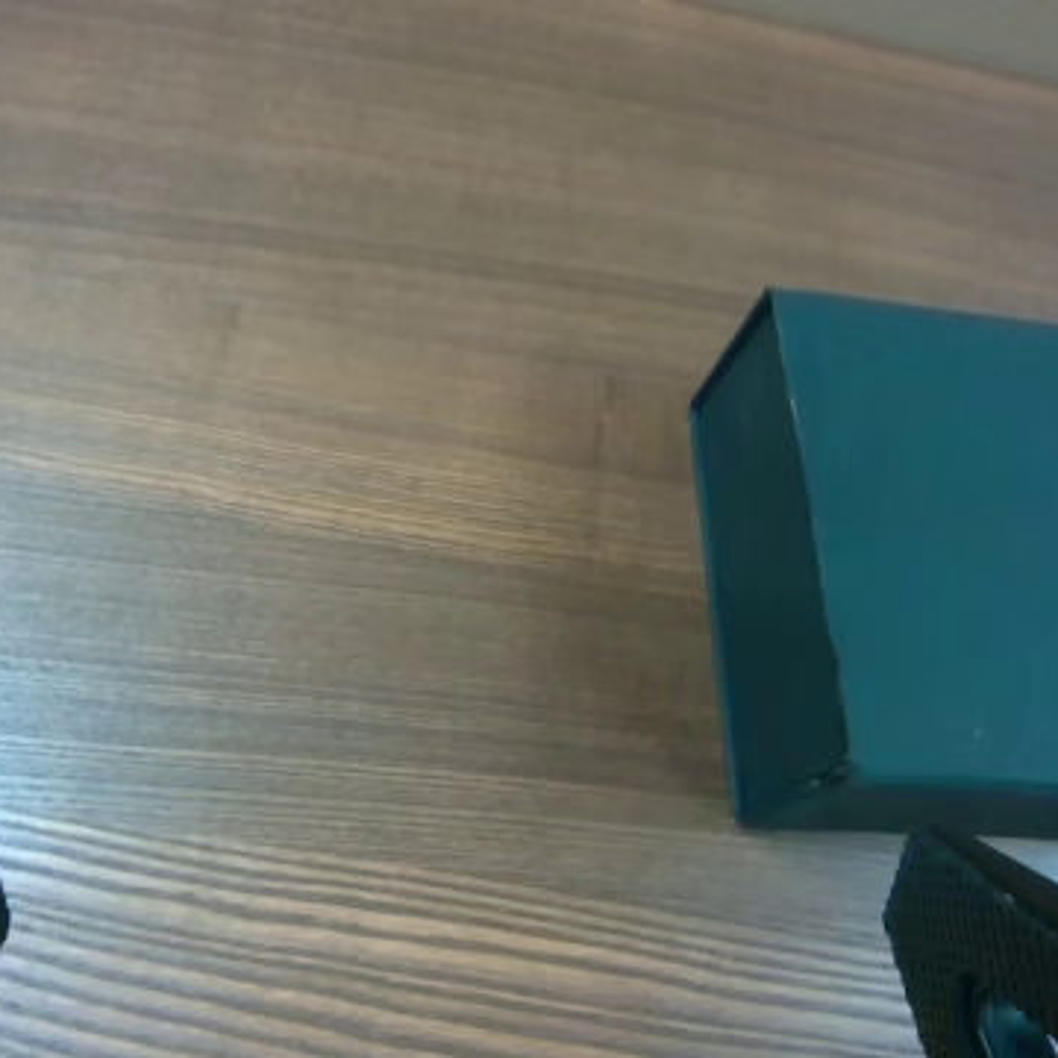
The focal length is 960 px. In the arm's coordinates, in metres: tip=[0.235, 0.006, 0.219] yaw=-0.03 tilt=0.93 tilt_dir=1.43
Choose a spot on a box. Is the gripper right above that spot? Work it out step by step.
Box: pixel (1044, 650)
Going straight down, the gripper lands at: (338, 962)
Gap right in the image ≈ 0.213 m
Gap up in the image ≈ 0.090 m
Image right, in the arm's axes = (cos(yaw), sin(yaw)) = (cos(-0.03), sin(-0.03)) = (1.000, -0.030)
Image up, in the arm's axes = (-sin(yaw), cos(yaw)) = (0.030, 1.000)
Move = gap right · image right + gap up · image up = 0.213 · (1.000, -0.030) + 0.090 · (0.030, 1.000) = (0.216, 0.084) m
New position = tip + move = (0.235, 0.006) + (0.216, 0.084) = (0.451, 0.090) m
Length of the move = √(0.216² + 0.084²) = 0.232 m
Lined up (within 0.02 m)? 0.232 ≥ 0.02, so no
